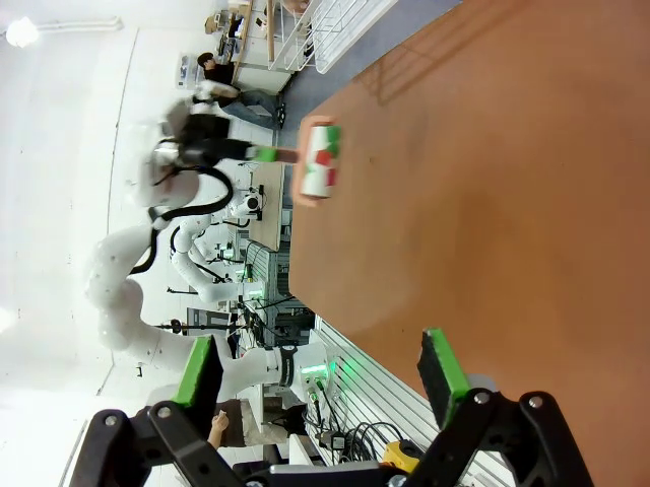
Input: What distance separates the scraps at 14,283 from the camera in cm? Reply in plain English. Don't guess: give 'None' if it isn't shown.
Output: None
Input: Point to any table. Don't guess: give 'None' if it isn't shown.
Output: 488,203
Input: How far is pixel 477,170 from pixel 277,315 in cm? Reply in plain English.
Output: Between pixel 477,170 and pixel 277,315, the distance is 184.3 centimeters.
